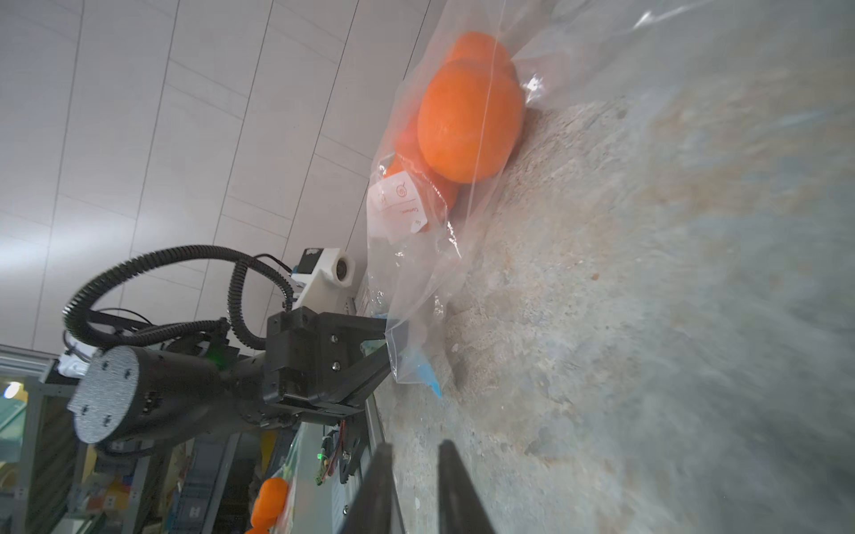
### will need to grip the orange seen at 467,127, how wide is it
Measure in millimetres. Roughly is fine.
That'd be about 75 millimetres.

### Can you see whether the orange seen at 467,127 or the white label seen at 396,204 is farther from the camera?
Farther: the white label

